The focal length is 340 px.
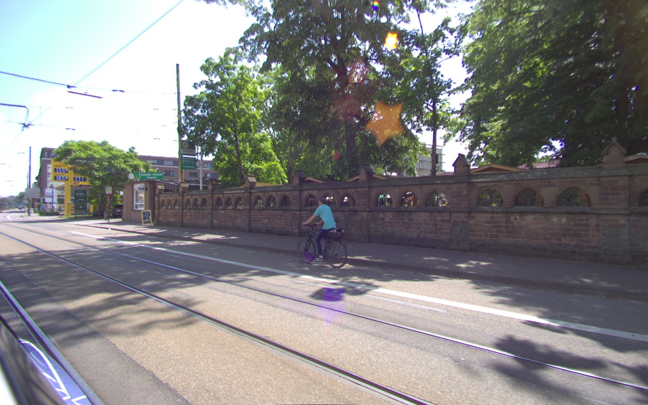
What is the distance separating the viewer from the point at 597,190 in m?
8.04

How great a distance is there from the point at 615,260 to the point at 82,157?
42484 millimetres

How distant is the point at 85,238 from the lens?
53.1 feet

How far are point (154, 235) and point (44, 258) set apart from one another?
8401 mm

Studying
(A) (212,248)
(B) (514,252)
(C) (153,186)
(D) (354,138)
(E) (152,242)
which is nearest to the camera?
(B) (514,252)

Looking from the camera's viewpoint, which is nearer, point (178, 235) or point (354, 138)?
point (178, 235)

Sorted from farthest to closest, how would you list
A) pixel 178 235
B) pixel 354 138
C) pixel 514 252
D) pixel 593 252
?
pixel 354 138
pixel 178 235
pixel 514 252
pixel 593 252

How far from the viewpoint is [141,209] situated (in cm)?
2966

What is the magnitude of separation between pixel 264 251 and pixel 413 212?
17.5 ft

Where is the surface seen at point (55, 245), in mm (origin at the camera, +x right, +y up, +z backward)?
(-10057, -1654, -12849)

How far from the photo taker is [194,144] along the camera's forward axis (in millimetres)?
20865

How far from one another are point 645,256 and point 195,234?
17213 mm

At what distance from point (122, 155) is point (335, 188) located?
1424 inches

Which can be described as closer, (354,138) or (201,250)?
(201,250)

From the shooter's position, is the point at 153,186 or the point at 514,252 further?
the point at 153,186

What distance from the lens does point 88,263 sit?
8.86 meters

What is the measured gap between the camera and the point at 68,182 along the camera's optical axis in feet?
148

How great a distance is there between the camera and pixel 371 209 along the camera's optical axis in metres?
12.2

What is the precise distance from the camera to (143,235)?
62.3ft

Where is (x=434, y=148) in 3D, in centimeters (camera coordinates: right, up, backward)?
(454, 201, -1321)

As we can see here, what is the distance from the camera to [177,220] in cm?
2157

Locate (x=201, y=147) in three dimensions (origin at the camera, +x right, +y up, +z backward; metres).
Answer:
(-7.45, 3.29, -21.37)

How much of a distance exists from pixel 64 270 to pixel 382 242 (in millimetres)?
9042
